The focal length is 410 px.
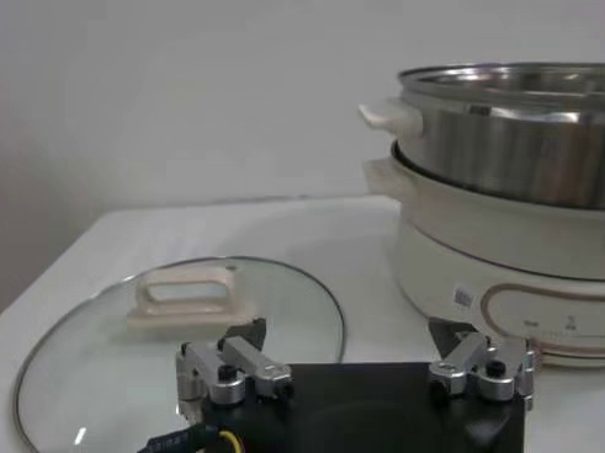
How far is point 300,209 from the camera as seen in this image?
0.653 metres

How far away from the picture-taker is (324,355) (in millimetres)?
355

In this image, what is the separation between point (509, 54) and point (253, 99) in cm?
40.4

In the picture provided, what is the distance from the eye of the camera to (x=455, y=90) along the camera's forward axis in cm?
28.0

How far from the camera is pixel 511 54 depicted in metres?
0.608

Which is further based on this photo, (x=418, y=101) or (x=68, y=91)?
(x=68, y=91)

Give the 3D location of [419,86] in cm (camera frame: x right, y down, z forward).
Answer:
(9.2, -10.9, 31.2)

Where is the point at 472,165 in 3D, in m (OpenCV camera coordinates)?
(0.124, -0.044, 0.286)

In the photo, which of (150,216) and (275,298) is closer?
(275,298)

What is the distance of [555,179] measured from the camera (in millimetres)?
254

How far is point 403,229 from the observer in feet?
1.292

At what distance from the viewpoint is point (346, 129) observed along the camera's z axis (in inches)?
25.59

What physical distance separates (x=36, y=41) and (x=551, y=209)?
679 millimetres

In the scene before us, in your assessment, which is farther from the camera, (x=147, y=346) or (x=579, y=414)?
(x=147, y=346)

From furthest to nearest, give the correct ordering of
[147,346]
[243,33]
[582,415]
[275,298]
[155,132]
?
[155,132] → [243,33] → [275,298] → [147,346] → [582,415]

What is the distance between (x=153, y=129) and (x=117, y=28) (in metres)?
0.144

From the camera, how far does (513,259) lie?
293 millimetres

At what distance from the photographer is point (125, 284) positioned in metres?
0.474

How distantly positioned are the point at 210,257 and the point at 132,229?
0.170 m

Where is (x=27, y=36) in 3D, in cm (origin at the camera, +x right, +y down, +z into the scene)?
(-38.2, -26.5, 58.7)

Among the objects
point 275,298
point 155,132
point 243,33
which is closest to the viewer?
point 275,298

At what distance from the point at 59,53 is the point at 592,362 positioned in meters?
0.736

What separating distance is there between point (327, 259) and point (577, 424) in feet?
0.998
